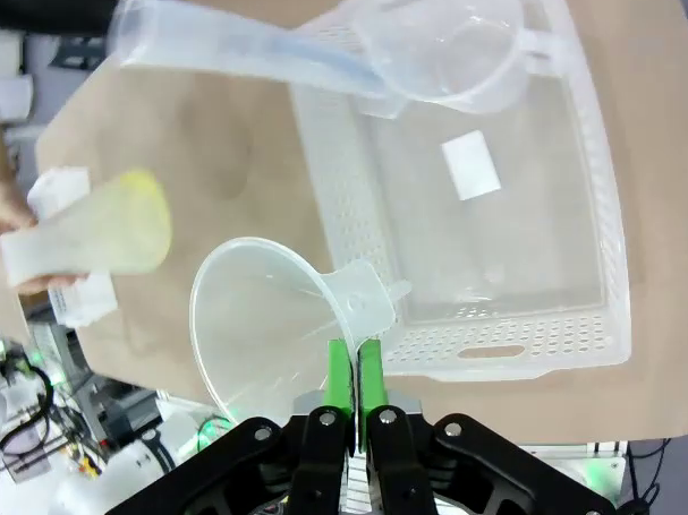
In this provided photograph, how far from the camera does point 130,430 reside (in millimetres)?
1785

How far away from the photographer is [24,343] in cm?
140.6

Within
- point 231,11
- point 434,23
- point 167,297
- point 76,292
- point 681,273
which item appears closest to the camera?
point 681,273

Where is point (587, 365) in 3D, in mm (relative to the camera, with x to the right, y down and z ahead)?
(165, 72, 237)

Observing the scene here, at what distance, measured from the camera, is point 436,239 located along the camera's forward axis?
35.7 centimetres

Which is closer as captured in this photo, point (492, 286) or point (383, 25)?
point (383, 25)

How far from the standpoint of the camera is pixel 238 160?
1.492 feet

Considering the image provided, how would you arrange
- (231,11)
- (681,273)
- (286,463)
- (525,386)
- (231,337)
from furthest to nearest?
1. (231,11)
2. (525,386)
3. (681,273)
4. (231,337)
5. (286,463)

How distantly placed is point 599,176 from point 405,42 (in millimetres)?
198

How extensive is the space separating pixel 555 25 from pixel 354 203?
214 millimetres

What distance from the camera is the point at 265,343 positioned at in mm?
199

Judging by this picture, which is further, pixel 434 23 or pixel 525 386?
pixel 525 386

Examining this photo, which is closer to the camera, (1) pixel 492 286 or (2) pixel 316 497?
(2) pixel 316 497

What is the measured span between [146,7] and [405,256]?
0.972 feet

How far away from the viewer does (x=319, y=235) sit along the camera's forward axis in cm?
42.2

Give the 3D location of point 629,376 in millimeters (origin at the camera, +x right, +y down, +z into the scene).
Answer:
(249, 103, 286)

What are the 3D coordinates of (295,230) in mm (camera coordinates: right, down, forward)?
(-52, -29, 434)

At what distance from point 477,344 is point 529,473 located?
247 millimetres

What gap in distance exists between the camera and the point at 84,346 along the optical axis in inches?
34.39

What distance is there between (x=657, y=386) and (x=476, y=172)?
25.3 cm

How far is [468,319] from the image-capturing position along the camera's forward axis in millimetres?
358

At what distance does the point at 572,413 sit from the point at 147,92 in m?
0.66

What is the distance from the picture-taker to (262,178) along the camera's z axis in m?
0.44
